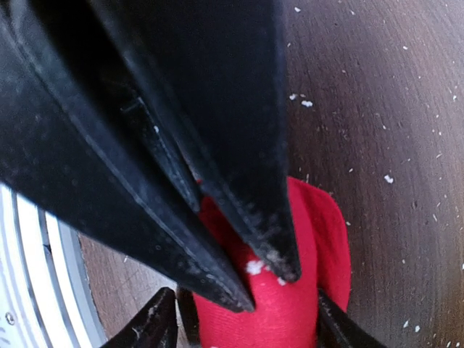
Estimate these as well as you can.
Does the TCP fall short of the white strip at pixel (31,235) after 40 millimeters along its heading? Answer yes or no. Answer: no
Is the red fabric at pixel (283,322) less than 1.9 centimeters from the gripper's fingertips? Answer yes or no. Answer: no
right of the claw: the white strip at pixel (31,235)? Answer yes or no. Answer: no
